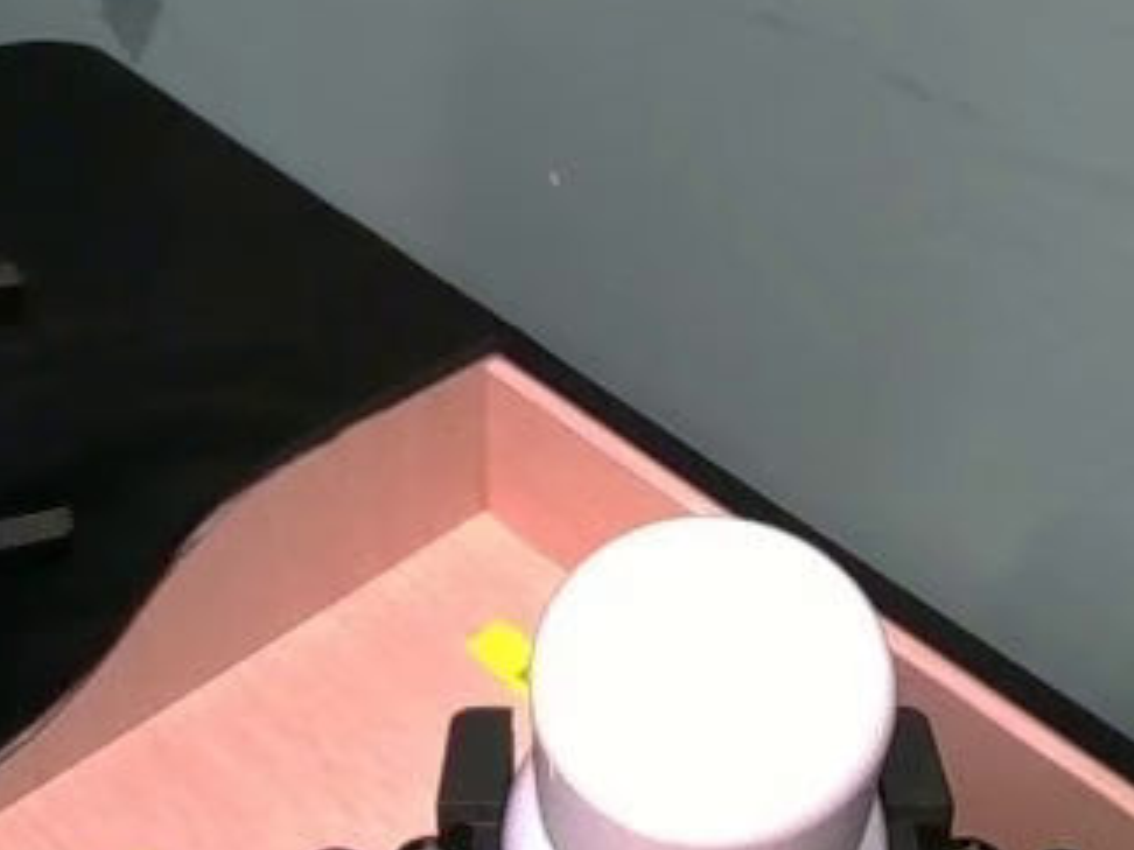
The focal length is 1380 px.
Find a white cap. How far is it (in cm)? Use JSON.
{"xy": [715, 694], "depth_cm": 12.5}
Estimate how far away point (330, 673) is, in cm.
34.3
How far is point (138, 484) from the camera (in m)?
0.51
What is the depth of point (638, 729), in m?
0.12
